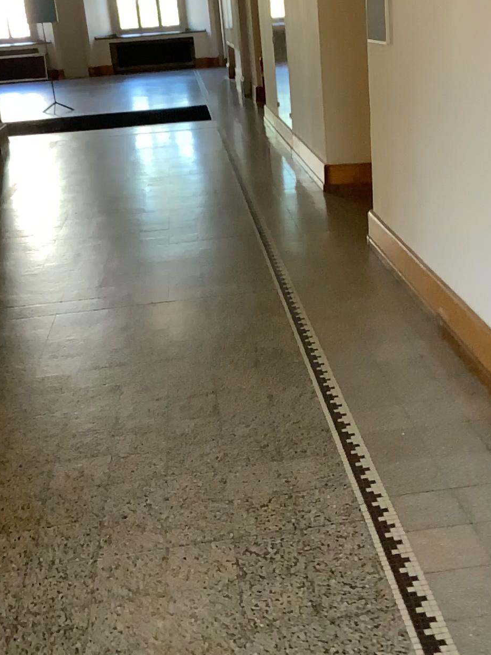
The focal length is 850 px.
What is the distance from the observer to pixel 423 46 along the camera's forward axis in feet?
12.3

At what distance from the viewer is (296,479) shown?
285 cm

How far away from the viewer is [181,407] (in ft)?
11.2

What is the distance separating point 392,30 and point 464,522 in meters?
2.74

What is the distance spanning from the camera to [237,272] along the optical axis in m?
4.97

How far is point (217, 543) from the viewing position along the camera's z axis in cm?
256

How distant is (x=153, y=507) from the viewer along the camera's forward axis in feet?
9.09

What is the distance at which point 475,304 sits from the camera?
11.4ft

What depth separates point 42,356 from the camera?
13.2ft

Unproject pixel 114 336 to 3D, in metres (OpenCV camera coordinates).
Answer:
(-0.64, 0.04, 4.19)

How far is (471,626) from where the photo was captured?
83.8 inches

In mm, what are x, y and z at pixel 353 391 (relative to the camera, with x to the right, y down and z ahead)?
(432, 258, 3412)

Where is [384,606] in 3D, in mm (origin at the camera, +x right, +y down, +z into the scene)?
(360, 718, 2221)

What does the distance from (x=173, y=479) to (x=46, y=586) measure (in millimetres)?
600
